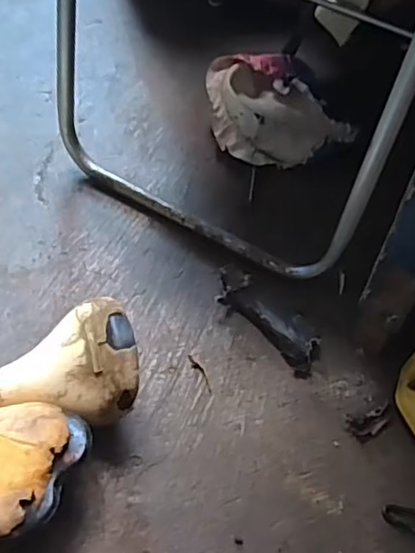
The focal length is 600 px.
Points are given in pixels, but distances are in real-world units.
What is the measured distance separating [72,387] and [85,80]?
1.805 ft

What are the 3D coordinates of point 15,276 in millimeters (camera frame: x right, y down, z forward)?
(-241, 1, 768)

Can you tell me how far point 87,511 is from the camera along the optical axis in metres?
0.615

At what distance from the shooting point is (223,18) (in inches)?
41.26

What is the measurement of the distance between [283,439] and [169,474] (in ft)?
0.433

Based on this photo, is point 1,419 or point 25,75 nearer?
point 1,419

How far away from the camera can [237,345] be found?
72.7 cm

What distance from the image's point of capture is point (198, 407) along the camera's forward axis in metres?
0.681

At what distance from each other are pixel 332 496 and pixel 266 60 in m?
0.642

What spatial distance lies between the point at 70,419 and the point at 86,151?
0.427 metres

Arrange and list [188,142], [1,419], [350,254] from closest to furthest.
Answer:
[1,419] → [350,254] → [188,142]

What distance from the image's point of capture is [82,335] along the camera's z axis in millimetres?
628

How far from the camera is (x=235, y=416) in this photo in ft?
2.225

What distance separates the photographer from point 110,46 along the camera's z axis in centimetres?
102.6

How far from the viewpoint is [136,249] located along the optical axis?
2.612ft

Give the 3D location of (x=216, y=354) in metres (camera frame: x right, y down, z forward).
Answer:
(0.011, 0.094, 0.719)

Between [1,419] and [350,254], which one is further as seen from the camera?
[350,254]

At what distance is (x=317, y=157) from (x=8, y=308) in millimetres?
463

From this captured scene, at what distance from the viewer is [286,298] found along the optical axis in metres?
0.792

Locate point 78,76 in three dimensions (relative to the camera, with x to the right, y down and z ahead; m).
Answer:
(-0.203, -0.316, 0.968)

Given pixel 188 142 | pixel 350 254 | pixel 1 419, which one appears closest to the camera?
pixel 1 419

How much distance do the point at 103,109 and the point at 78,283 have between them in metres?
0.314

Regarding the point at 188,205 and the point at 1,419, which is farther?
the point at 188,205
